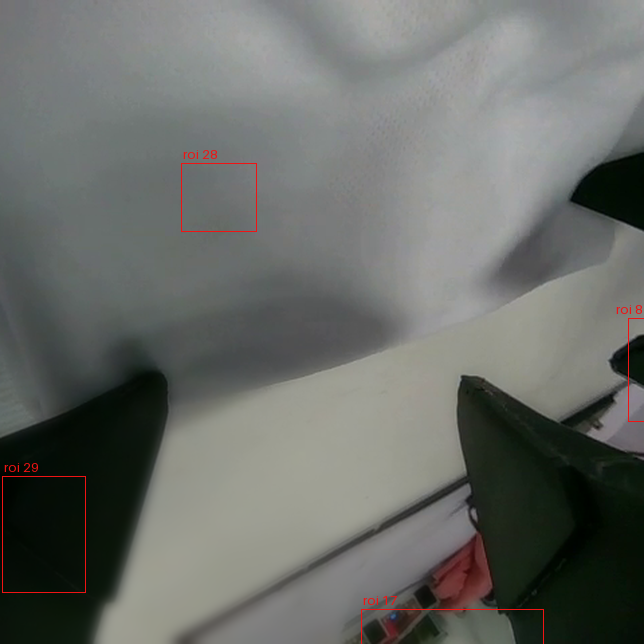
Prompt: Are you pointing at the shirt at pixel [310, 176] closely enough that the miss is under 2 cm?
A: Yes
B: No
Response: B: No

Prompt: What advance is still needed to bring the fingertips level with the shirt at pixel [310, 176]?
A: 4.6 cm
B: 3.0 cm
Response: B: 3.0 cm

